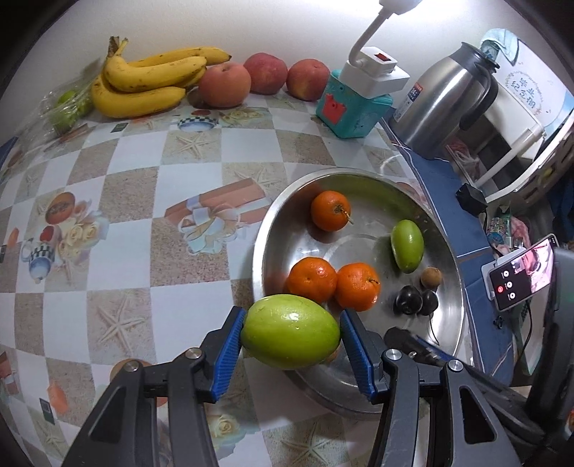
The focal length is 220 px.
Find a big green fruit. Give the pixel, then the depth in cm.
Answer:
(290,331), 9.3 cm

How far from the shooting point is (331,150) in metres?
0.261

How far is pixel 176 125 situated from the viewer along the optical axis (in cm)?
21.0

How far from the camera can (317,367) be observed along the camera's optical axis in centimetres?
15.2

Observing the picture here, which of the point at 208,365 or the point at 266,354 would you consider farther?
the point at 266,354

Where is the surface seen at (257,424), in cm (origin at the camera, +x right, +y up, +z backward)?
(-2.5, -12.7, -12.7)

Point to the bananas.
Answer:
(144,86)

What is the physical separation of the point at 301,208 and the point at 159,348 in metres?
0.163

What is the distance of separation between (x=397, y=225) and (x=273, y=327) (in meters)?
0.180

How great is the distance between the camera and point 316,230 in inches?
8.05

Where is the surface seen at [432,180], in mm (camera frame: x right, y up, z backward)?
(253, 129, -321)

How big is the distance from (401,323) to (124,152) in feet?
1.151

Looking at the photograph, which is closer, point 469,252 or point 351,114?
point 351,114

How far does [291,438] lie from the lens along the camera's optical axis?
0.127 metres

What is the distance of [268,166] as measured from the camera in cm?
21.9

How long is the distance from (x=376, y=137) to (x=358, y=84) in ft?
0.470

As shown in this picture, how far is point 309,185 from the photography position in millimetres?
186

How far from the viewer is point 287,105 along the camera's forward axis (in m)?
0.285

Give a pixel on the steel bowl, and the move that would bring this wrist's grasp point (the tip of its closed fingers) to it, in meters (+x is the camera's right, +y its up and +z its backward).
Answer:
(451, 287), offset (0.187, -0.006, -0.073)

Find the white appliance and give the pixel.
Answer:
[516,104]

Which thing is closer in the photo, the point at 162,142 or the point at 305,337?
the point at 305,337
